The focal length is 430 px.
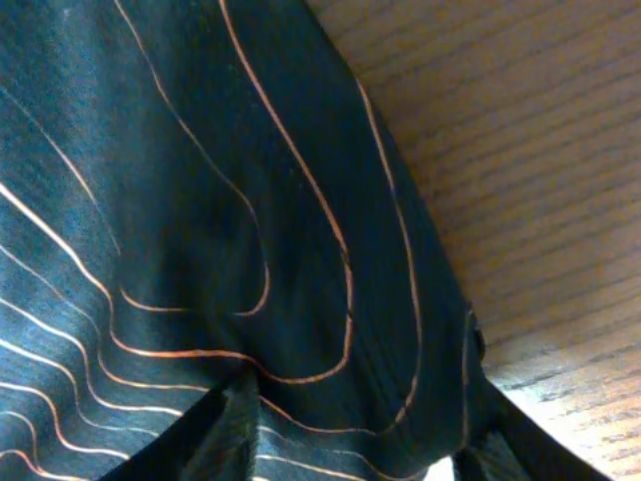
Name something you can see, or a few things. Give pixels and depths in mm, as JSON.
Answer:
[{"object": "patterned cloth", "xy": [192, 201], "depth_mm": 84}]

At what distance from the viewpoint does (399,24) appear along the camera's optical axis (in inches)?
3.01

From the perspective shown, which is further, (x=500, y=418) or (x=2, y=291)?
(x=2, y=291)

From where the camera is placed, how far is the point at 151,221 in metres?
0.087

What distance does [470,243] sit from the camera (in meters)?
0.085

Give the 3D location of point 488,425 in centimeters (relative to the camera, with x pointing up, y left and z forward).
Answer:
(-2.9, -2.7, 6.7)

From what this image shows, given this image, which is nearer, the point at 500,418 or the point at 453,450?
the point at 500,418

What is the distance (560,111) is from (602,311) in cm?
4.1

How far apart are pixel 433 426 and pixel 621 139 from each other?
0.065 m

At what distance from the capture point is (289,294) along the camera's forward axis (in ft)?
0.280

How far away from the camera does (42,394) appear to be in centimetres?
11.3

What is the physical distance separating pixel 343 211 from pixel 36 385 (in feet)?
0.300

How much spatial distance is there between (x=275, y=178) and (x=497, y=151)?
4.2cm

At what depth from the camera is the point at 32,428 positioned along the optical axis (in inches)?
4.61

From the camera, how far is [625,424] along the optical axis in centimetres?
9.0

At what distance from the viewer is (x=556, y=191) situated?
0.262ft

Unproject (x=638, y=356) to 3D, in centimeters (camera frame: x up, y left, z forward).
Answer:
(-2.4, -6.6, 8.5)
